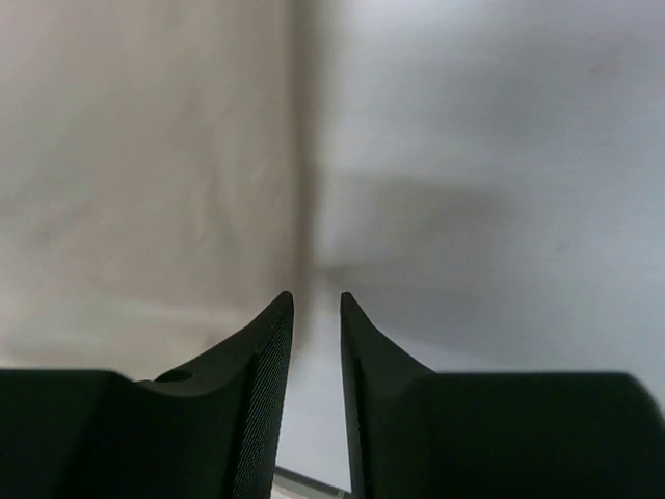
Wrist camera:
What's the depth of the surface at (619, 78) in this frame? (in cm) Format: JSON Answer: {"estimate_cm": 9.6}
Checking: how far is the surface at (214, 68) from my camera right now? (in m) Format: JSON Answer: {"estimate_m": 0.126}
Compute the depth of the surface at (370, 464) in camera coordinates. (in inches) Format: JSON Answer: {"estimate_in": 2.5}
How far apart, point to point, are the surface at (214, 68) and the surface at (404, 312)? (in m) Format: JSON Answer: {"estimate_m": 0.110}
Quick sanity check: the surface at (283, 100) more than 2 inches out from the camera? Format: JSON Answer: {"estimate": true}
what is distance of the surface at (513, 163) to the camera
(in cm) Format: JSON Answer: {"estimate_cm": 11.5}
